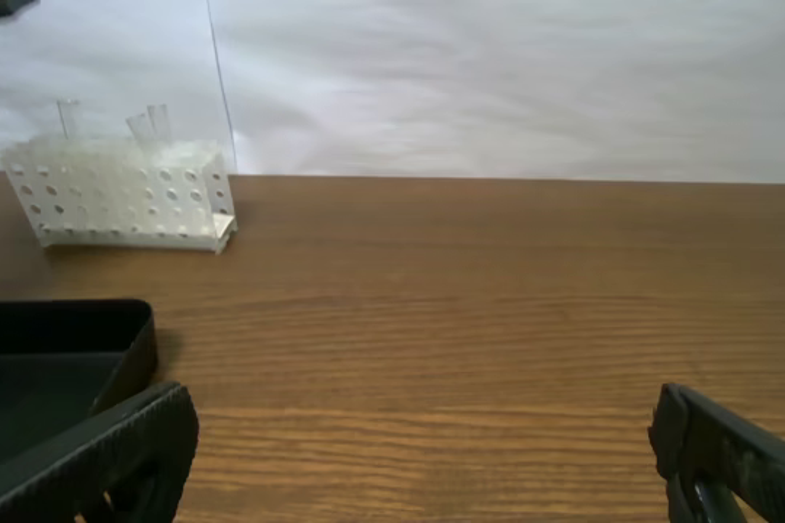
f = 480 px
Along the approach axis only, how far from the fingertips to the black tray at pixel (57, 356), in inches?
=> Still 7.4in.
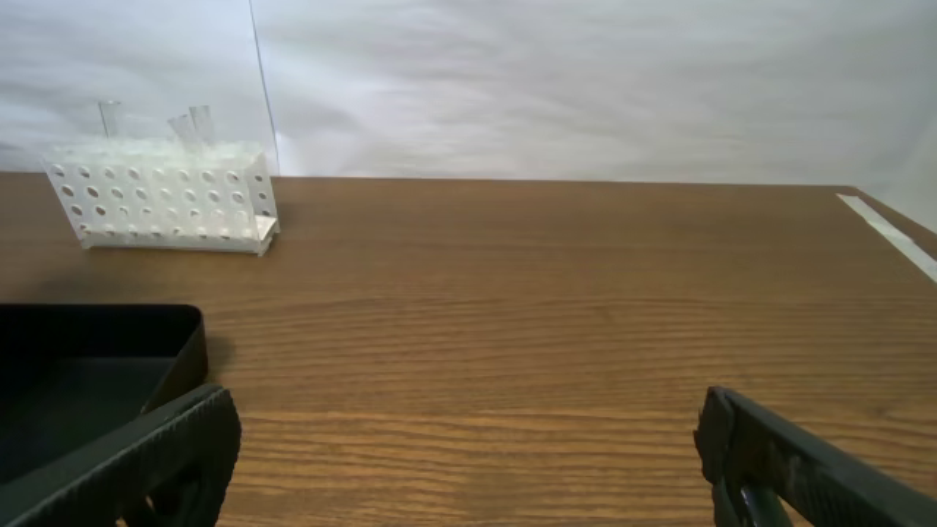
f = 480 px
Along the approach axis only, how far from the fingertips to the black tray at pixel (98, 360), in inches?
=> Still 7.4in.
